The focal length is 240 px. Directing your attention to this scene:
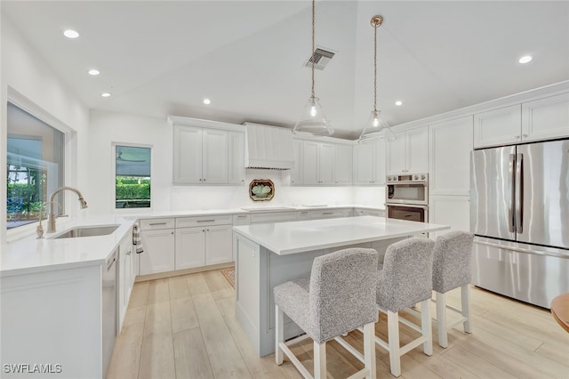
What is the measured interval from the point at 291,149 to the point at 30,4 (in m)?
3.64

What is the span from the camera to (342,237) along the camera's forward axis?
6.37 ft

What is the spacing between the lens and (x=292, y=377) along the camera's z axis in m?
1.70

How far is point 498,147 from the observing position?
3018mm

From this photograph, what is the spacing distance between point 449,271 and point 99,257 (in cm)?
254

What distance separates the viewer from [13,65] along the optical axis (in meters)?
1.77

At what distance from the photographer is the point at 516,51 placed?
2.37m

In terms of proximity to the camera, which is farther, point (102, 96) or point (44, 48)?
point (102, 96)

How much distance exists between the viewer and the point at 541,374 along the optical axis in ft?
5.71

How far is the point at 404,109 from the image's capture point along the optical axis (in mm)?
4000

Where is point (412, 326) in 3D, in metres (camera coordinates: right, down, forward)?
(1.05, 1.13, 2.01)

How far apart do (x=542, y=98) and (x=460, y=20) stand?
1465 mm

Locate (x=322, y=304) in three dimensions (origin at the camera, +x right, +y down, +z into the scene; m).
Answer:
(0.21, 0.65, 1.37)

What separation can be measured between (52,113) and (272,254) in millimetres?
2552

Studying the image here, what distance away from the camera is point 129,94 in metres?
3.18

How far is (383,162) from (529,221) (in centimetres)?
241

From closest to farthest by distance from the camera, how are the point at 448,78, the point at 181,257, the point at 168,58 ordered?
the point at 168,58 → the point at 448,78 → the point at 181,257

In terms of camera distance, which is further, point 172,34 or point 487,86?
point 487,86

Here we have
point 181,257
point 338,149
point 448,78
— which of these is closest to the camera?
point 448,78

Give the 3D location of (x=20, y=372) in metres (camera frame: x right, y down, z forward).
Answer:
(-1.41, 0.98, 1.30)

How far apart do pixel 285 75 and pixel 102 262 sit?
8.71 feet

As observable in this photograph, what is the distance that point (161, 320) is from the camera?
2.43 metres

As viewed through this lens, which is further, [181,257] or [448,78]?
[181,257]
